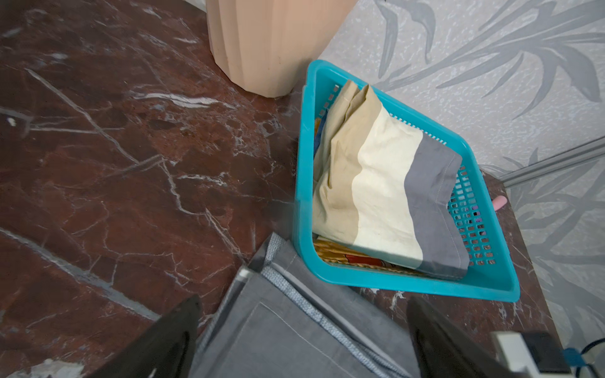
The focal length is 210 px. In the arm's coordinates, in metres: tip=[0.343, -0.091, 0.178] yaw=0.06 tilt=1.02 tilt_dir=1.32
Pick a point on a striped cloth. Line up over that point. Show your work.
Striped cloth: pixel (386, 196)
Where the gripper would land: (232, 305)
Error right in the image ≈ 0.189 m
Error up in the image ≈ 0.132 m
Image right, in the arm's axes = (cos(yaw), sin(yaw)) = (cos(0.06), sin(0.06)) = (0.998, 0.060)
Image up, in the arm's axes = (-sin(yaw), cos(yaw)) = (-0.060, 0.998)
Move = error right × image right + error up × image up = 0.189 × (0.998, 0.060) + 0.132 × (-0.060, 0.998) = (0.181, 0.143) m
Goal = tip + move = (0.343, -0.091) + (0.181, 0.143) = (0.524, 0.052) m
Distance to move = √(0.181² + 0.143²) = 0.231 m
Lined up before moving (within 0.02 m)? 0.231 ≥ 0.02, so no
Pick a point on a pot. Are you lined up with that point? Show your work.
Pot: pixel (271, 45)
Where the gripper would land: (232, 305)
Error right in the image ≈ -0.011 m, after correcting for the viewing angle (in raw pixels, the point is right of the landing spot)
Error up in the image ≈ 0.264 m
Image right, in the arm's axes = (cos(yaw), sin(yaw)) = (cos(0.06), sin(0.06)) = (0.998, 0.060)
Image up, in the arm's axes = (-sin(yaw), cos(yaw)) = (-0.060, 0.998)
Move = error right × image right + error up × image up = -0.011 × (0.998, 0.060) + 0.264 × (-0.060, 0.998) = (-0.027, 0.263) m
Goal = tip + move = (0.343, -0.091) + (-0.027, 0.263) = (0.316, 0.172) m
Distance to move = √((-0.027)² + 0.263²) = 0.264 m
Lined up (within 0.02 m)? 0.264 ≥ 0.02, so no
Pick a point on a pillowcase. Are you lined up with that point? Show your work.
Pillowcase: pixel (294, 337)
Where the gripper would land: (232, 305)
Error right in the image ≈ 0.073 m
Error up in the image ≈ -0.030 m
Image right, in the arm's axes = (cos(yaw), sin(yaw)) = (cos(0.06), sin(0.06)) = (0.998, 0.060)
Image up, in the arm's axes = (-sin(yaw), cos(yaw)) = (-0.060, 0.998)
Move = error right × image right + error up × image up = 0.073 × (0.998, 0.060) + (-0.030) × (-0.060, 0.998) = (0.075, -0.026) m
Goal = tip + move = (0.343, -0.091) + (0.075, -0.026) = (0.418, -0.117) m
Distance to move = √(0.075² + (-0.026)²) = 0.079 m
Lined up (within 0.02 m)? 0.079 ≥ 0.02, so no
